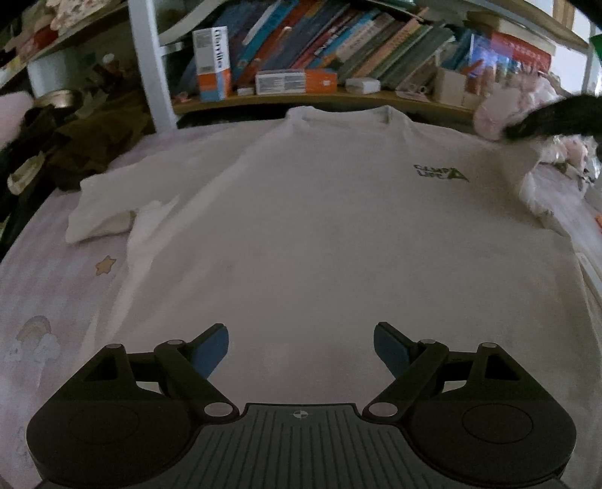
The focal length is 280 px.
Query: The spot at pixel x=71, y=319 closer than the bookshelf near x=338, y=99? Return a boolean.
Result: true
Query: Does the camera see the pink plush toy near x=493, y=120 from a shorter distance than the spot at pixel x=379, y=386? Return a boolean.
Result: false
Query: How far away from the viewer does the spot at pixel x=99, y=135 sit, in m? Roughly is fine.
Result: I'd estimate 0.34 meters.
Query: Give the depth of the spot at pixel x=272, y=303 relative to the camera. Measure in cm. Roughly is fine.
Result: That's 20 centimeters.
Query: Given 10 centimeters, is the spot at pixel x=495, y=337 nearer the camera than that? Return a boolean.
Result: false
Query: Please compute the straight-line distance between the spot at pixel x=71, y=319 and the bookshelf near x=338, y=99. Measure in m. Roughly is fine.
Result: It's about 0.50 meters.
